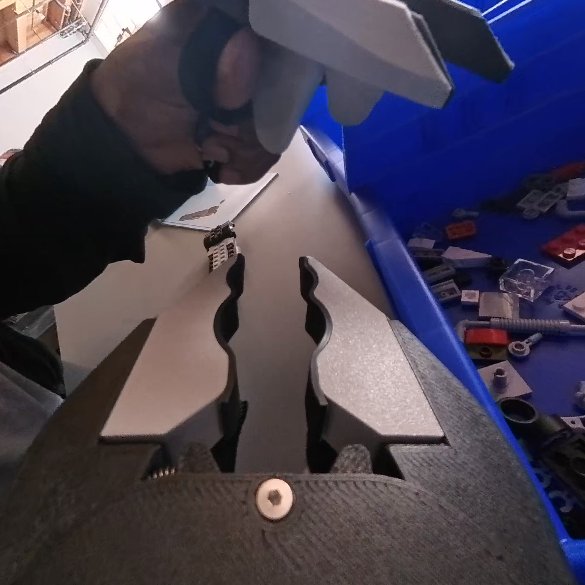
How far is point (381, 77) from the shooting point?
3.39 inches

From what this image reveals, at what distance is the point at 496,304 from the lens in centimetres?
16.6

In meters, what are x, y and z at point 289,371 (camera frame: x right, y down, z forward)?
(-0.004, 0.052, 0.206)

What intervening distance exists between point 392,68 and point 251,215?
31.7 centimetres

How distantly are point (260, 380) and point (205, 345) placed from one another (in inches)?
5.35

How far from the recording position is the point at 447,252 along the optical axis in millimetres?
198

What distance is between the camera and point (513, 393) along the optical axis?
0.139 metres

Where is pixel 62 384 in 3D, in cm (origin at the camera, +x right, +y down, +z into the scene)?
(-24.8, 9.9, 31.9)

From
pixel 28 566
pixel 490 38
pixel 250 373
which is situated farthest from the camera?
pixel 250 373

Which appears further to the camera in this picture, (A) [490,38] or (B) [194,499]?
(A) [490,38]

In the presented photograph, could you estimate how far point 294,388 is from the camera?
0.196 m

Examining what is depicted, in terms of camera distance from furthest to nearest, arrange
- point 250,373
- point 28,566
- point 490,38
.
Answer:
point 250,373 > point 490,38 > point 28,566

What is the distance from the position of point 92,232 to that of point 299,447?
214 millimetres

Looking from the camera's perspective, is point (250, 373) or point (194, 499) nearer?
point (194, 499)

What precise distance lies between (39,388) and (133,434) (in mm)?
300

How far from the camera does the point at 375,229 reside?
18.0 centimetres

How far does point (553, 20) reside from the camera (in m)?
0.163

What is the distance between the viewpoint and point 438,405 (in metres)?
0.073

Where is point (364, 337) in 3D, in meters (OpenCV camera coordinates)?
(0.020, 0.013, 0.091)

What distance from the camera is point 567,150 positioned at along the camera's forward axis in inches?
8.08

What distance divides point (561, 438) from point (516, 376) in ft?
0.097

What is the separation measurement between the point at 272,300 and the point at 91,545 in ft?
0.723
